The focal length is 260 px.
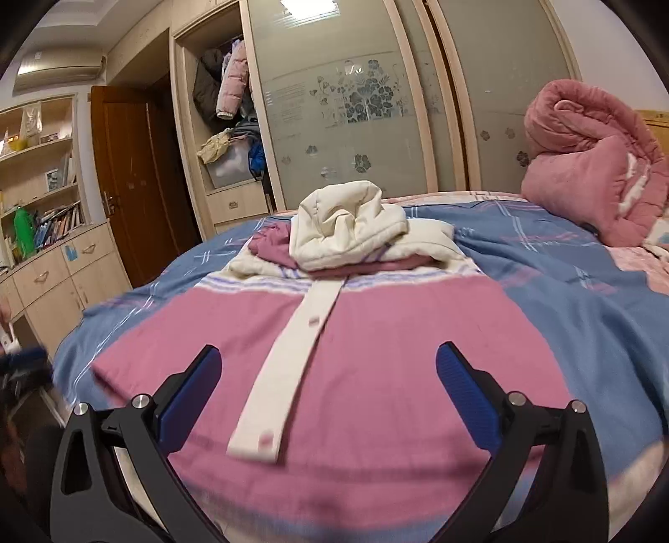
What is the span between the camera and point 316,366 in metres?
0.24

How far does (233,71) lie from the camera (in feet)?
3.51

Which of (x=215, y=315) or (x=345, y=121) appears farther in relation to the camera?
(x=345, y=121)

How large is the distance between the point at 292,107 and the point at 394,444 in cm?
135.3

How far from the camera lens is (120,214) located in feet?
4.80

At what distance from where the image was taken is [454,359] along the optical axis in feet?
0.31

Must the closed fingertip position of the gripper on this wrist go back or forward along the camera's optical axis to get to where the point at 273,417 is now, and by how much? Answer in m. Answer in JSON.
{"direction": "forward", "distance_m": 0.069}

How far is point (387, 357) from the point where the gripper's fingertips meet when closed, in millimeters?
126

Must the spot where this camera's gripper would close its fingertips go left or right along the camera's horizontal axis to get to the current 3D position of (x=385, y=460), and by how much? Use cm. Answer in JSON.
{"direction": "right", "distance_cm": 4.0}

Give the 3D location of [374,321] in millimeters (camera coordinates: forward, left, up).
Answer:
(289, -50, -56)

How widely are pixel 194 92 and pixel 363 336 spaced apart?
5.918ft

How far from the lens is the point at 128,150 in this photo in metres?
1.47

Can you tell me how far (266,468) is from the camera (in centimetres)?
16.7

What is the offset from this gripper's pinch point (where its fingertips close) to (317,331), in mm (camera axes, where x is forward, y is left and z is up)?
(160, 16, -31)

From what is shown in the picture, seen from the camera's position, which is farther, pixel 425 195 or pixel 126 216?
pixel 126 216

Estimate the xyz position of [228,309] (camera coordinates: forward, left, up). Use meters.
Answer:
(0.374, 0.159, -0.057)

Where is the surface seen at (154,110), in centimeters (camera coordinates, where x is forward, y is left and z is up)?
(167.0, 170.2, 157.1)

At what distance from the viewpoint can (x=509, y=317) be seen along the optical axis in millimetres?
230

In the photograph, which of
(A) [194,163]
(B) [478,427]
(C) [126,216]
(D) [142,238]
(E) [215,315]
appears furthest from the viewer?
(D) [142,238]

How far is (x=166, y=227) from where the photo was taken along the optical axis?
201.1 centimetres

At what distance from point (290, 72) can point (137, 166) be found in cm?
158.4

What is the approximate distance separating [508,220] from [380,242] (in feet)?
1.51

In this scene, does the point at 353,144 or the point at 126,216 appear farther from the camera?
the point at 126,216

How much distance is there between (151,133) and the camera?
171.7cm

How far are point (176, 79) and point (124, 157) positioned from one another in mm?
838

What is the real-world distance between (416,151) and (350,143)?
31.5 centimetres

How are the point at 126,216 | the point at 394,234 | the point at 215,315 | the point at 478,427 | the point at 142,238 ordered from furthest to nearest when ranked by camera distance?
the point at 142,238, the point at 126,216, the point at 394,234, the point at 215,315, the point at 478,427
